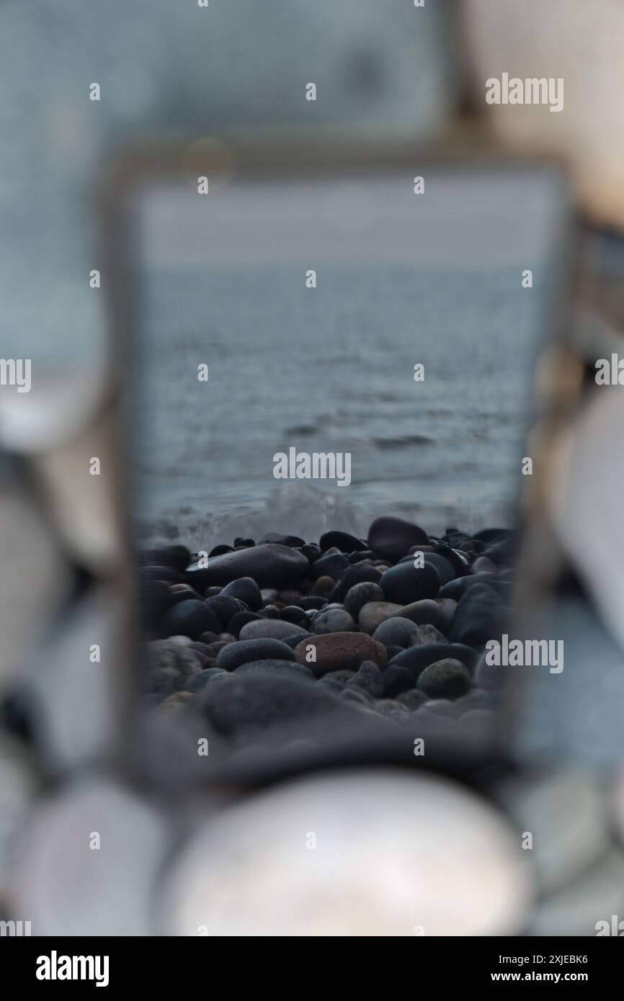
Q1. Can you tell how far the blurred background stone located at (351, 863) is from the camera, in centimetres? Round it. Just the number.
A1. 22

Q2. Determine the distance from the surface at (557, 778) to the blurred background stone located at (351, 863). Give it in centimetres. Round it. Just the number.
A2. 4

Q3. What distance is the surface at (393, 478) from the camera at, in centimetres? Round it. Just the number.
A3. 21

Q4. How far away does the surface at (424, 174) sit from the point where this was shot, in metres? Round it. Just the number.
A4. 0.20

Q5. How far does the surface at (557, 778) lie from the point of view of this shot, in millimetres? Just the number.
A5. 233

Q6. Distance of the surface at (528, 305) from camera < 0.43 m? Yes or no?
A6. yes

